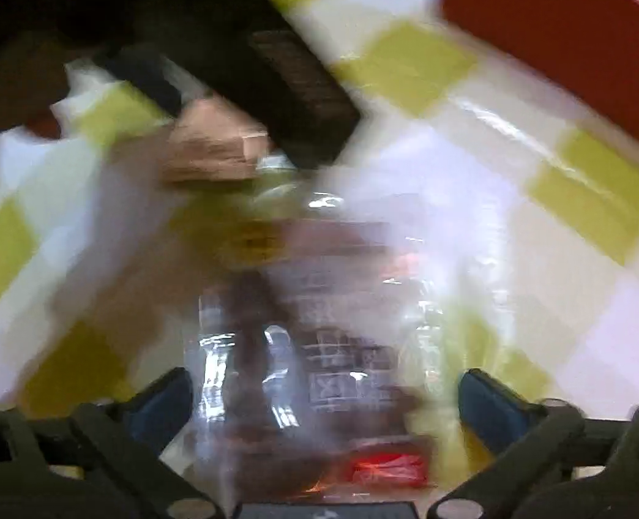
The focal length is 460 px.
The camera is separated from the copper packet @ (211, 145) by 206 millimetres.
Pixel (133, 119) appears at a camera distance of 233 millimetres.
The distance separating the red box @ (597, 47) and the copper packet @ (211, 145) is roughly 184 millimetres.
